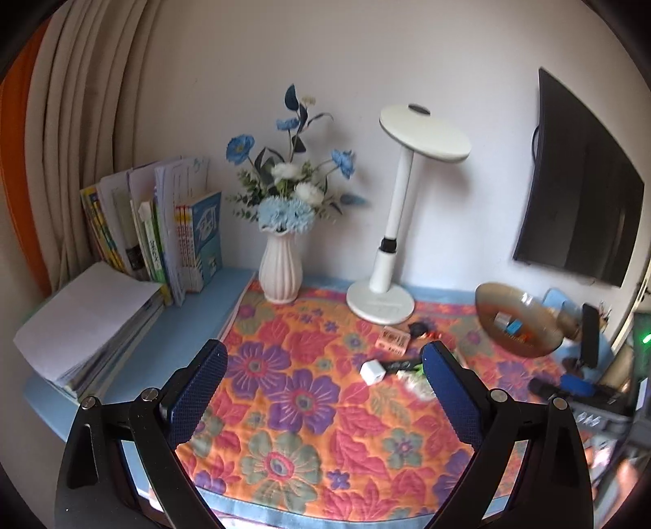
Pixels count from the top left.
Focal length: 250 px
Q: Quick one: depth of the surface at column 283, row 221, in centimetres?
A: Close to 42.2 centimetres.
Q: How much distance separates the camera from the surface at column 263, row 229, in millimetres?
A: Approximately 440 millimetres.
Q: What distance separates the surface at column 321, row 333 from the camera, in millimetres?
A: Depth: 448 millimetres.
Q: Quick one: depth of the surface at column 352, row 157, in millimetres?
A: It's about 515 millimetres away.
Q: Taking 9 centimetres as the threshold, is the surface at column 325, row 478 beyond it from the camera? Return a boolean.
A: True
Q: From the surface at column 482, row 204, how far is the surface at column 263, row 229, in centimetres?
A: I'd say 54.5 centimetres.
